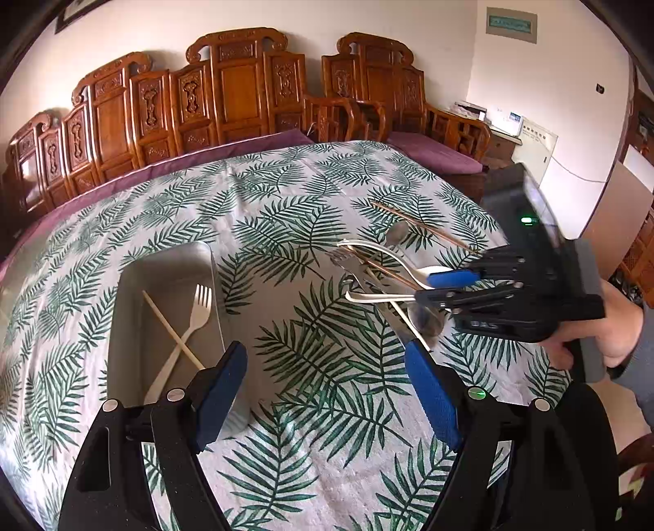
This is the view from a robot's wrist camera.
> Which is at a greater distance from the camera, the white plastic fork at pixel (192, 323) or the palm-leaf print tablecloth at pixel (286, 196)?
The palm-leaf print tablecloth.
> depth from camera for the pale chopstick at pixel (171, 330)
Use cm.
~22.8cm.
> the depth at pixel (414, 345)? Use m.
~0.109m.
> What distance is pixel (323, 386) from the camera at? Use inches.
~8.5in.
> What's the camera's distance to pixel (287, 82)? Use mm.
~1003mm.
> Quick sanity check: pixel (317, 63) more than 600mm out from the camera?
Yes.
